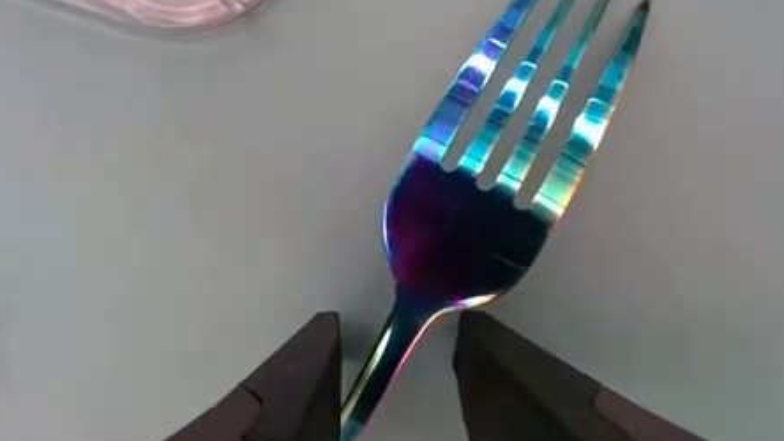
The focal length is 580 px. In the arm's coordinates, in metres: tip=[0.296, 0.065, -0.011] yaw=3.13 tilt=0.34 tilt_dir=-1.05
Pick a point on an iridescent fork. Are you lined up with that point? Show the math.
Iridescent fork: at (461, 239)
Spot straight below the gripper: (409, 342)
Error right in the picture ≈ 0.010 m
Error up in the picture ≈ 0.020 m
Picture right, in the arm's axes = (cos(yaw), sin(yaw)) = (cos(3.13), sin(3.13)) = (-1.000, 0.012)
Picture up, in the arm's axes = (-sin(yaw), cos(yaw)) = (-0.012, -1.000)
Move = error right × picture right + error up × picture up = 0.010 × (-1.000, 0.012) + 0.020 × (-0.012, -1.000) = (-0.010, -0.020) m
New position = tip + move = (0.296, 0.065) + (-0.010, -0.020) = (0.286, 0.045) m
Length of the move = √((-0.010)² + (-0.020)²) = 0.022 m
Lined up (within 0.02 m)? 0.022 ≥ 0.02, so no
